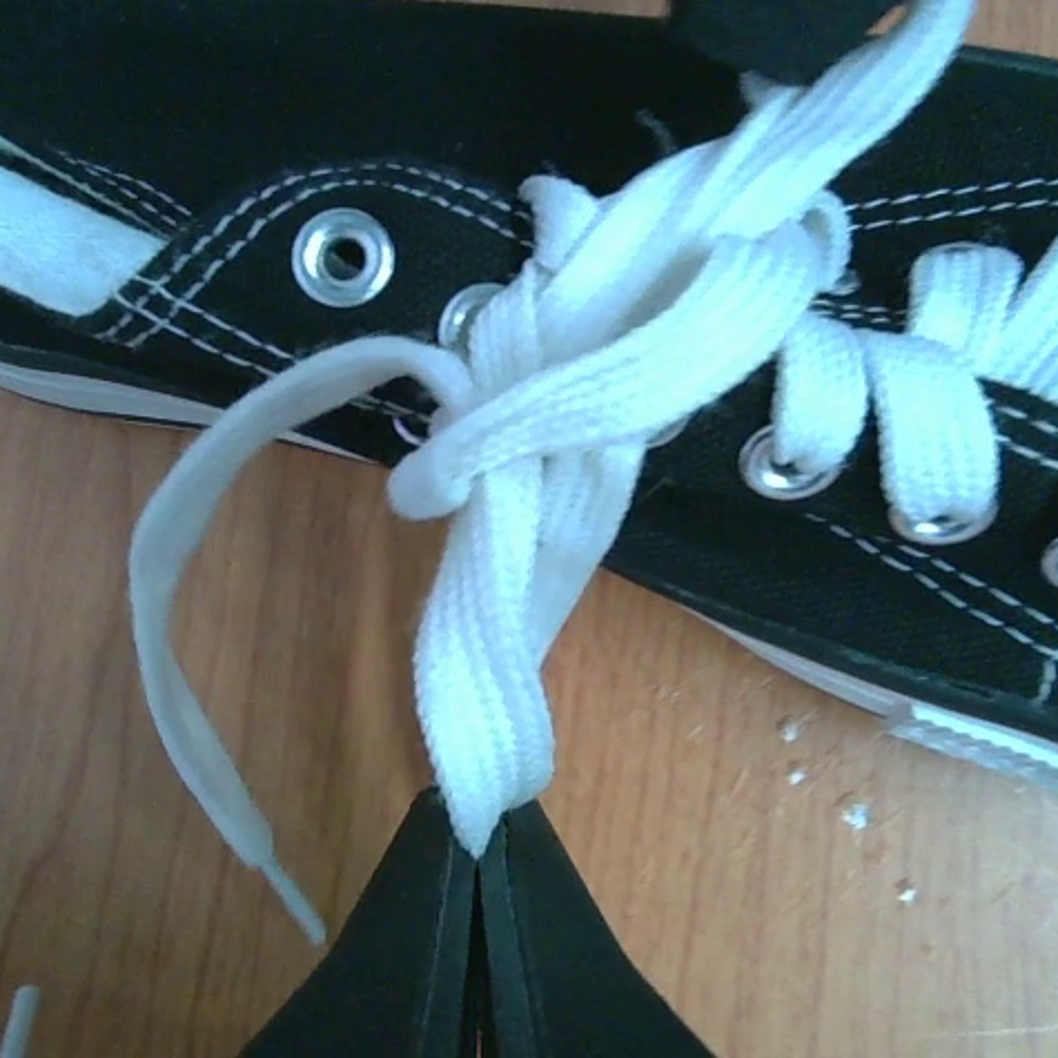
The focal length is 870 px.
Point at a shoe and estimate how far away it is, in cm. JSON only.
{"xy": [148, 206], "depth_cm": 11.6}
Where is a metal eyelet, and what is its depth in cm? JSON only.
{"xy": [344, 255], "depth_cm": 9.0}
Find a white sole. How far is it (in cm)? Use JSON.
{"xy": [998, 747], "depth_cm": 10.1}
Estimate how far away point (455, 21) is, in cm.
12.0
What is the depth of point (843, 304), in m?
0.093
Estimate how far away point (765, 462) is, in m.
0.088
